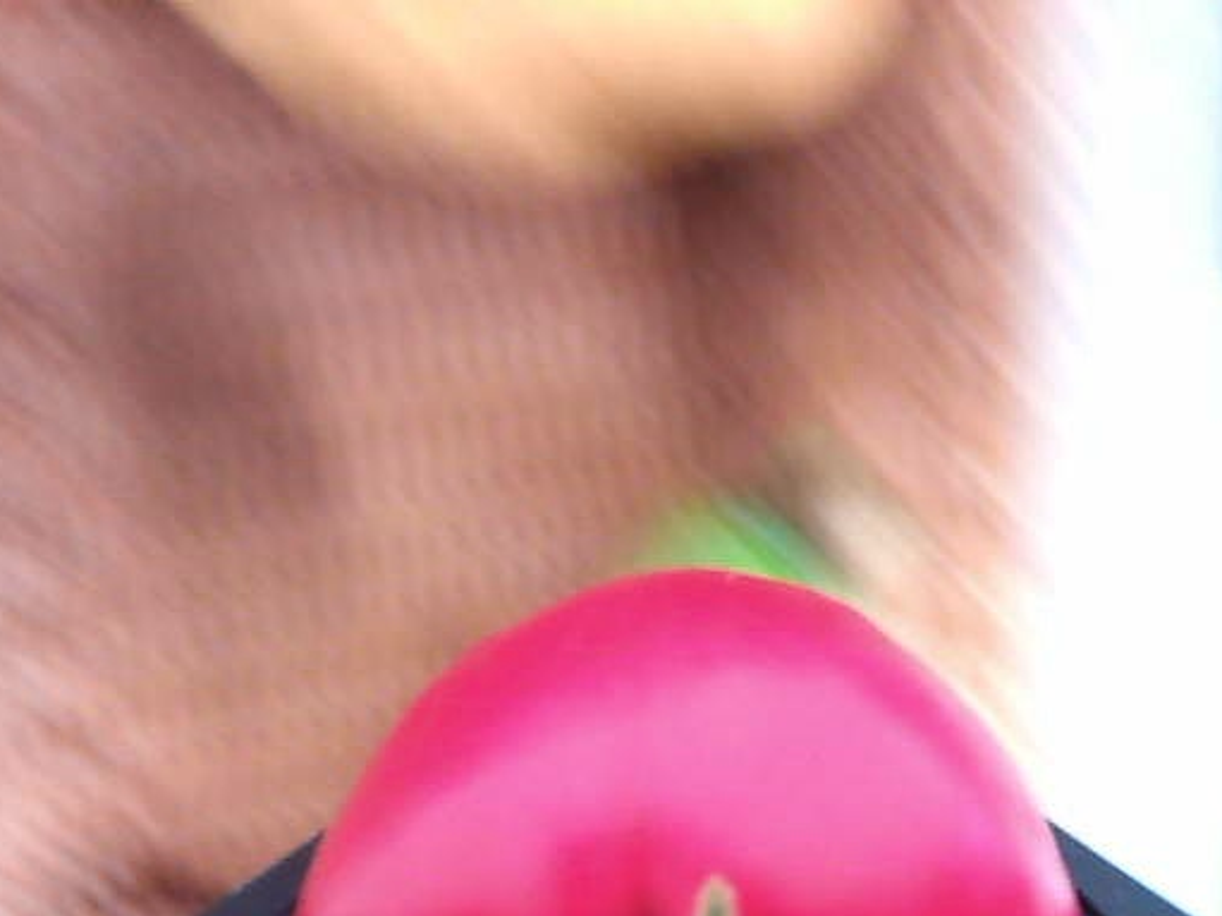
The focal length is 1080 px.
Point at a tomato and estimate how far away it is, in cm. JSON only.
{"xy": [685, 864], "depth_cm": 7.6}
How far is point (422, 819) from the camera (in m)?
0.081
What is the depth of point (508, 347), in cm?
19.7
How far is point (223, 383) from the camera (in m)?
0.192
